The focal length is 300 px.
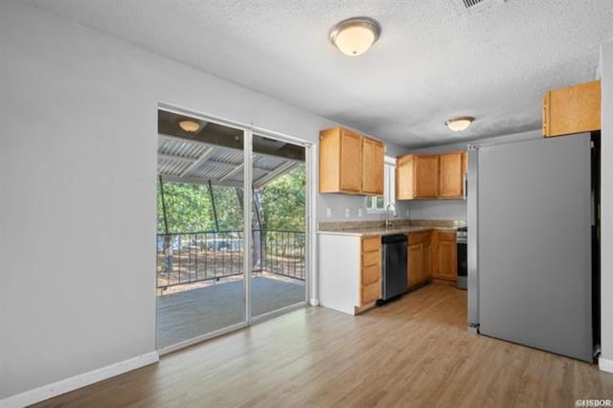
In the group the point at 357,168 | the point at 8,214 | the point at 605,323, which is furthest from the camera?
the point at 357,168

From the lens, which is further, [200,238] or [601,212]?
[200,238]

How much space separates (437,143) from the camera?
226 inches

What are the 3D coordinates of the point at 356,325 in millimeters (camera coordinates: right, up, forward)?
(544, -1312, 3215)

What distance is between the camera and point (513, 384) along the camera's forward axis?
6.83 feet

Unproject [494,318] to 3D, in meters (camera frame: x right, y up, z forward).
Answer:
(1.81, -1.10, 2.86)

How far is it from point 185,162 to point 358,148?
7.65ft

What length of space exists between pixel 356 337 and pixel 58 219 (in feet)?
8.60

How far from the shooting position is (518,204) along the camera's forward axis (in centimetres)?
273

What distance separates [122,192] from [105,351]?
3.83 ft

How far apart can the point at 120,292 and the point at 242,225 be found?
4.16 ft

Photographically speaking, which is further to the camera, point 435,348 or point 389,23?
point 435,348

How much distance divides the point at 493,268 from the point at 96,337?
3.42 meters

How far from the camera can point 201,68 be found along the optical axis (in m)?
2.75

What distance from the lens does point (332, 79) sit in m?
3.00

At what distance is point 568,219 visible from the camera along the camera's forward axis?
2480 millimetres

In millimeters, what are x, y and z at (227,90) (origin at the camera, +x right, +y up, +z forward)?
(-799, 1147, 3002)

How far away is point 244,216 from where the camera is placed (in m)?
3.20

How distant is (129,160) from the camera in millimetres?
2342

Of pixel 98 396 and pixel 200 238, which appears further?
pixel 200 238

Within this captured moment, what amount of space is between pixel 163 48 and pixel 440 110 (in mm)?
3266

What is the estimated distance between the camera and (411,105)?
3.73m

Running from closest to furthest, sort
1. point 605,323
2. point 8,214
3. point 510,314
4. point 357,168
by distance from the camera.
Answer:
point 8,214 < point 605,323 < point 510,314 < point 357,168
